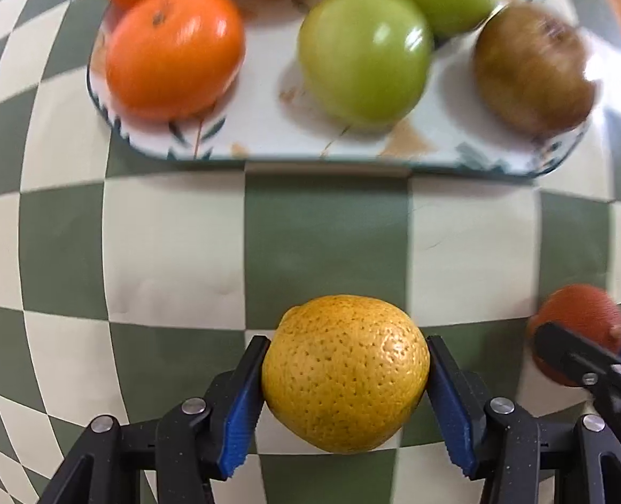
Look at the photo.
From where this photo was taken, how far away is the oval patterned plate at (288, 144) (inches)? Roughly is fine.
I'd say 5 inches.

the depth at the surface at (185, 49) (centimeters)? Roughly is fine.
10 centimeters or so.

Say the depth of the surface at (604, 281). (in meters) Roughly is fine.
I'd say 0.16 meters.

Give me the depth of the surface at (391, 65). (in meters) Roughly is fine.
The depth is 0.10 meters.

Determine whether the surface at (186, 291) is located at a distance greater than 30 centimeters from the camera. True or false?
false

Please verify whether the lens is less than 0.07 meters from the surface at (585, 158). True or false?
false

